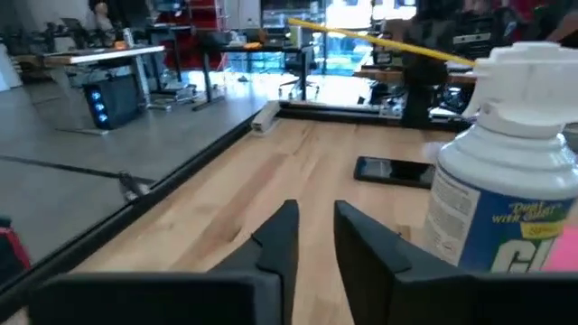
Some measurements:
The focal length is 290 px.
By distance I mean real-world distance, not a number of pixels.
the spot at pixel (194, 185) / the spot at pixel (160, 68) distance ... 4.82 metres
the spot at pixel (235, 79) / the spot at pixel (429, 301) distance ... 5.47 metres
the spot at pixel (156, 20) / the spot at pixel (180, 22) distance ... 0.36 metres
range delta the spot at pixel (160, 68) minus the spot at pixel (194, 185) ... 4.14 metres
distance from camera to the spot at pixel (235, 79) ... 5.20 metres
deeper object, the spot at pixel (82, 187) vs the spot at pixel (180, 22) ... the spot at pixel (180, 22)
